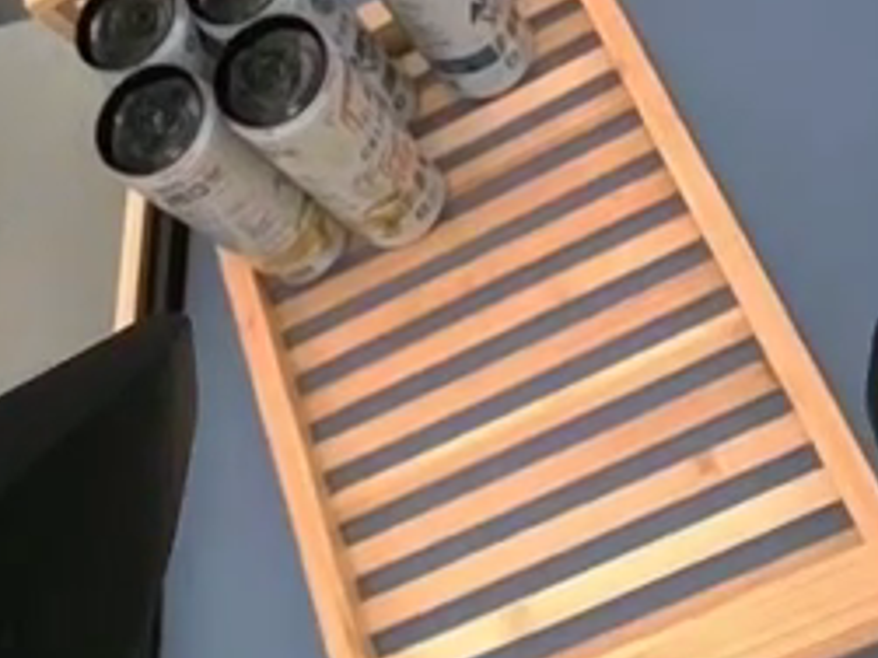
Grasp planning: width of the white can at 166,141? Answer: 4.6 centimetres.
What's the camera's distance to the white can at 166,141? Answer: 50.0 centimetres.
